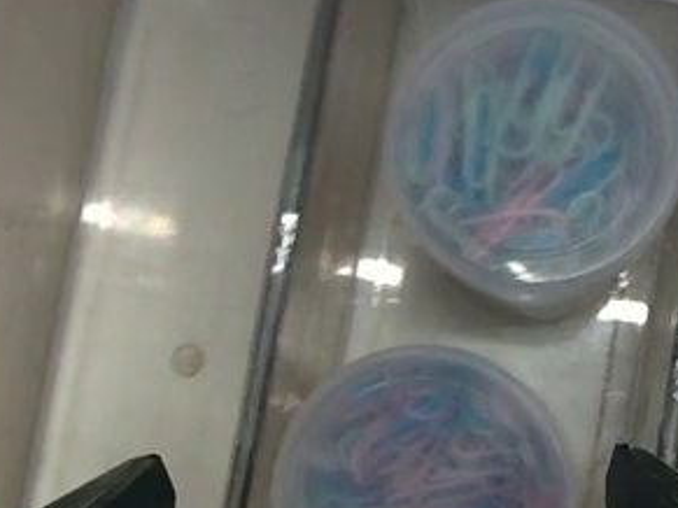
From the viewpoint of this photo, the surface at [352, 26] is 0.204 m away.
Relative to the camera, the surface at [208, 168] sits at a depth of 0.254 m.
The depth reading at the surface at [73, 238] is 0.254 m.
